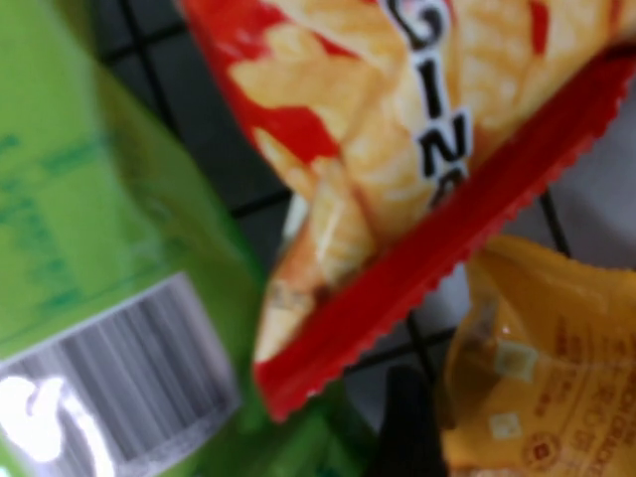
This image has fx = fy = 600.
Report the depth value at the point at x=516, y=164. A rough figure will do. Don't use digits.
Ninety-two millimetres
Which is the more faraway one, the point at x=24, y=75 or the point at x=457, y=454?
The point at x=457, y=454
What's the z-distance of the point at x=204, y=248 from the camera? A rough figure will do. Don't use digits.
One hundred three millimetres
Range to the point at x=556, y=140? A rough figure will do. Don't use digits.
Ninety-one millimetres
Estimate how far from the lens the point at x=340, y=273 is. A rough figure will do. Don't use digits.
Ninety-three millimetres
